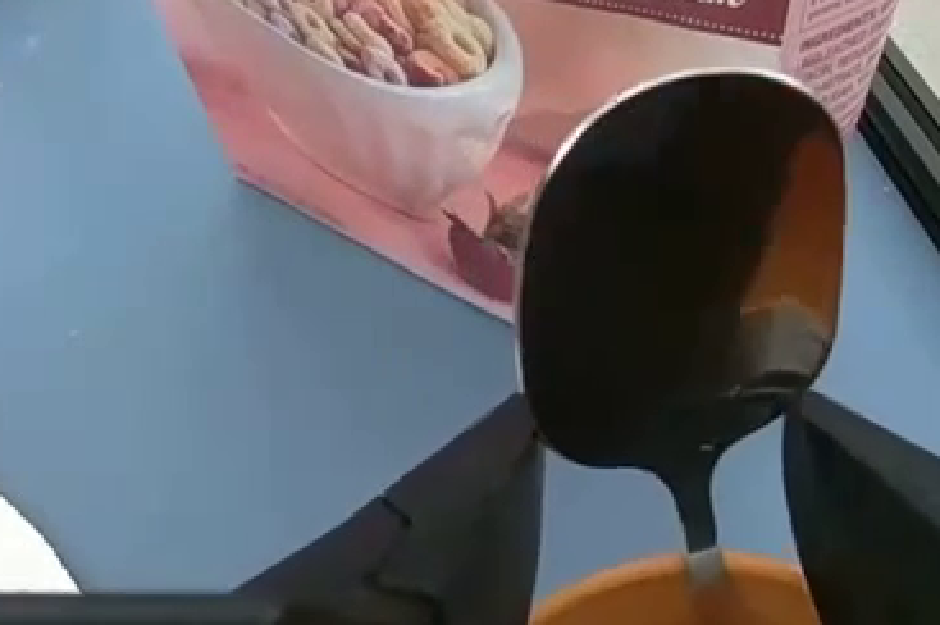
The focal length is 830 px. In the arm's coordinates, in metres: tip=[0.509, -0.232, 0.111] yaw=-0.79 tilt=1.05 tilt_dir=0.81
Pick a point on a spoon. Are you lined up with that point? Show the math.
Spoon: at (685, 290)
Going straight down, the gripper lands at: (655, 421)
Error right in the picture ≈ 0.004 m
Error up in the picture ≈ 0.010 m
Picture right, in the arm's axes = (cos(yaw), sin(yaw)) = (cos(-0.79), sin(-0.79)) = (0.704, -0.710)
Picture up, in the arm's axes = (-sin(yaw), cos(yaw)) = (0.710, 0.704)
Move = error right × picture right + error up × picture up = 0.004 × (0.704, -0.710) + 0.010 × (0.710, 0.704) = (0.010, 0.004) m
Goal = tip + move = (0.509, -0.232) + (0.010, 0.004) = (0.519, -0.228) m
Length of the move = √(0.010² + 0.004²) = 0.011 m
Lined up (within 0.02 m)? 0.011 < 0.02, so yes
